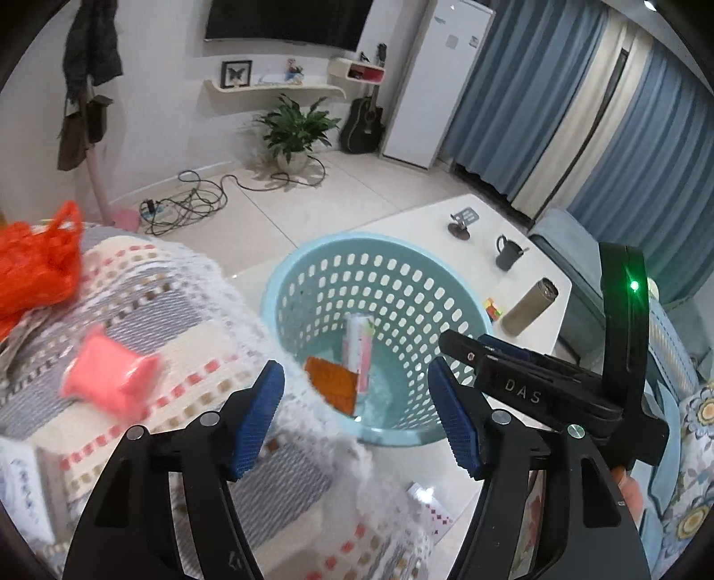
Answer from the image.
Which is farther from the spot the photo was taken from, the point at 410,143 or the point at 312,113? The point at 410,143.
For this image, determine the depth of the point at 407,160. Approx. 2.20m.
Which object, the point at 449,161 or the point at 508,324, has more distance to the camera? The point at 449,161.
the depth at the point at 387,147? Approx. 2.12m.
If I drew a straight line from the point at 312,113 to the point at 423,237, how long would it be? Approx. 1.21m.
What's the depth of the point at 423,237 in this frame? Approx. 0.84m.
Quick check: how far is the point at 449,161 from the point at 410,143? Approx. 0.52m.
